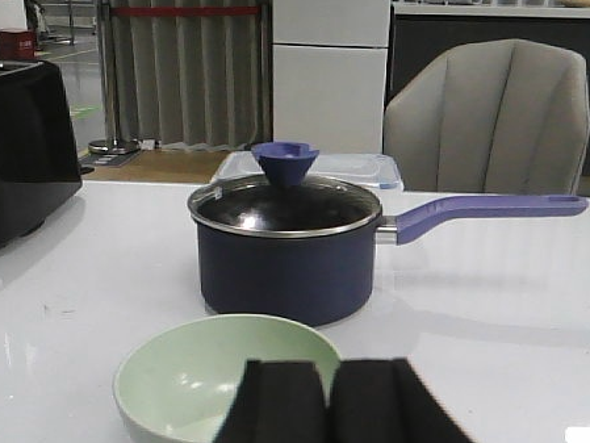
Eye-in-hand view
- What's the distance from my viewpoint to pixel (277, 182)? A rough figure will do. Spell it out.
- fifty-seven centimetres
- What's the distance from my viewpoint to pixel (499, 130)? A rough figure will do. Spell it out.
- one hundred fifty-five centimetres
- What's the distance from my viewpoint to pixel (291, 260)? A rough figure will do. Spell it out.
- fifty-one centimetres
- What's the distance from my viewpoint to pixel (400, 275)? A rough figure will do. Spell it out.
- sixty-five centimetres
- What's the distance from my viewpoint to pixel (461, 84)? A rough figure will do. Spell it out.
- one hundred fifty-seven centimetres
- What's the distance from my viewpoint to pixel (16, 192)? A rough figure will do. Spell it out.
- seventy centimetres
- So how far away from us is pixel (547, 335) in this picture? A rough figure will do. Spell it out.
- fifty-four centimetres
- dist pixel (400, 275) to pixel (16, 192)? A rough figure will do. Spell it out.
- forty-one centimetres
